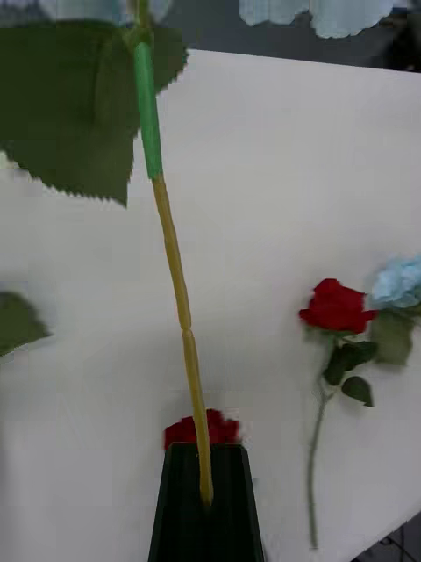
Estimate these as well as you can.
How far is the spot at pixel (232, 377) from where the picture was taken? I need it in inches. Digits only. 16.2
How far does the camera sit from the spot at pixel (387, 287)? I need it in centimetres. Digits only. 48.7
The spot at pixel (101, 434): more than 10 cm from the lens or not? Yes
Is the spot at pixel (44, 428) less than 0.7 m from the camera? Yes
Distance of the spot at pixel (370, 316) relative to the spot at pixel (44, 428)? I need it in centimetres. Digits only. 38.7
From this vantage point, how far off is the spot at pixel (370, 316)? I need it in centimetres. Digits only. 42.8
